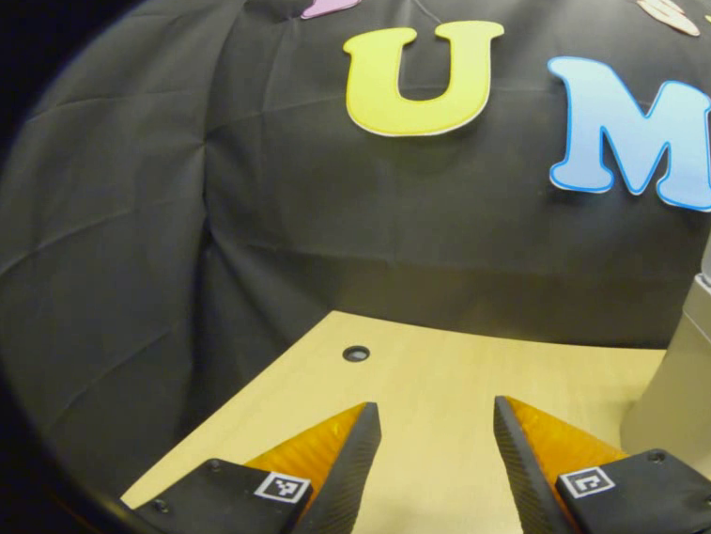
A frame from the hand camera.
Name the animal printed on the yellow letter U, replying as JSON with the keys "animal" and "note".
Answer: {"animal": null, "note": "The yellow letter U is plain, with no animal printed on it."}
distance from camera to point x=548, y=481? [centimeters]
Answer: 5.3
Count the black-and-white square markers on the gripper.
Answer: Two
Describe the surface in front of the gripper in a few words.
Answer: A light wood tabletop
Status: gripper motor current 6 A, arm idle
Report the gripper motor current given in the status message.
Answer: 6 A
